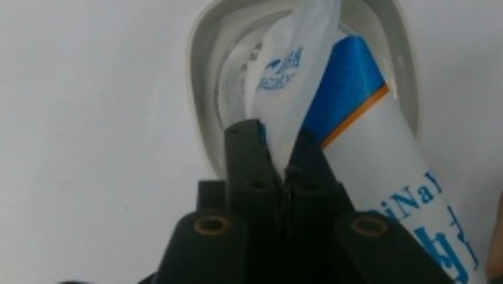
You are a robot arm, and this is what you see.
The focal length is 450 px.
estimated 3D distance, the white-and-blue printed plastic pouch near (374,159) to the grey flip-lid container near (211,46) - 7.4 centimetres
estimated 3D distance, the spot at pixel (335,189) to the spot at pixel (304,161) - 1.4 centimetres
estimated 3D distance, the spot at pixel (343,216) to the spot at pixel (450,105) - 19.8 centimetres
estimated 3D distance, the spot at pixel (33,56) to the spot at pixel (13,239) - 10.7 centimetres
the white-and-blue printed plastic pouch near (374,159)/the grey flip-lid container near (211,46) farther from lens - The grey flip-lid container
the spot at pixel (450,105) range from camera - 25.3 centimetres
